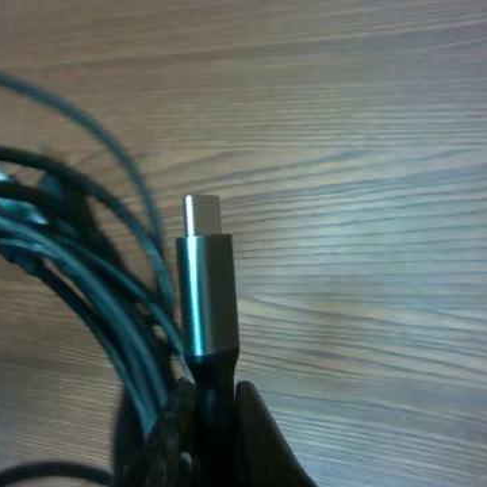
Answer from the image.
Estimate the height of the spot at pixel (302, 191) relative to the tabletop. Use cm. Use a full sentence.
The spot at pixel (302, 191) is 0.0 cm above the tabletop.
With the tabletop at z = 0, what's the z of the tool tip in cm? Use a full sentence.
The fingertips are 25.5 cm off the tabletop.
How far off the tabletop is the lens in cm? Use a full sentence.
The lens's height over the tabletop is 35.0 cm.
